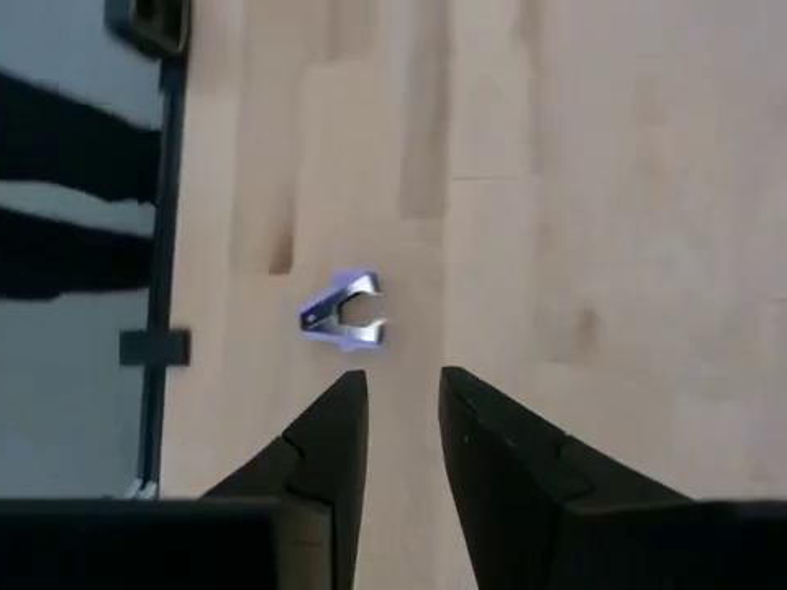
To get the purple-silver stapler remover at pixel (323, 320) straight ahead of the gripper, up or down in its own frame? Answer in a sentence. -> In the end effector's frame, pointing straight at the purple-silver stapler remover at pixel (323, 320) requires the gripper to move down.
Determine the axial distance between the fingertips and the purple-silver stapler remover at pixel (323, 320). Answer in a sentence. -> The fingertips would draw even with the purple-silver stapler remover at pixel (323, 320) after a forward move of 7.3 in.
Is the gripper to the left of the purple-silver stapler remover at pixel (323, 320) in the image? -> No
